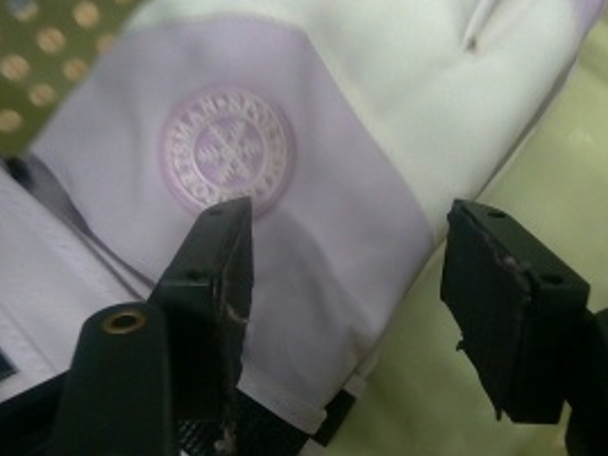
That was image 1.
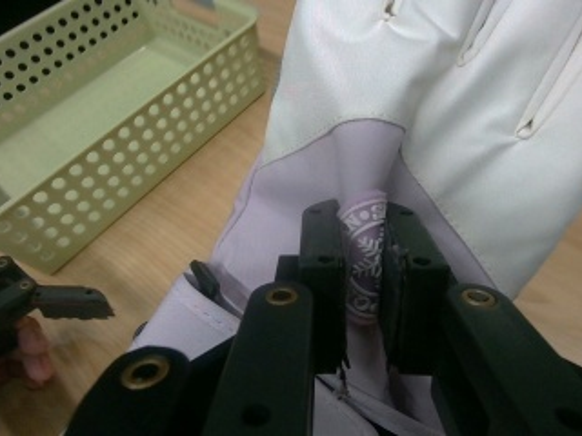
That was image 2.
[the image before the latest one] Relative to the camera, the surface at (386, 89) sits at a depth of 11.3cm.
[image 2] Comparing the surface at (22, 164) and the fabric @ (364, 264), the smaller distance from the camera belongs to the fabric @ (364, 264).
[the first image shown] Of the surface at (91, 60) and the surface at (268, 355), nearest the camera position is the surface at (268, 355).
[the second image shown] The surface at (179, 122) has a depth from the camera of 35.3cm.
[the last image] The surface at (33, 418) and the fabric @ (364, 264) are 29.2cm apart.
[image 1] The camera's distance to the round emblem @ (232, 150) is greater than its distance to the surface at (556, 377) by 3.4cm.
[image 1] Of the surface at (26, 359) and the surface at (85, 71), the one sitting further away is the surface at (85, 71).
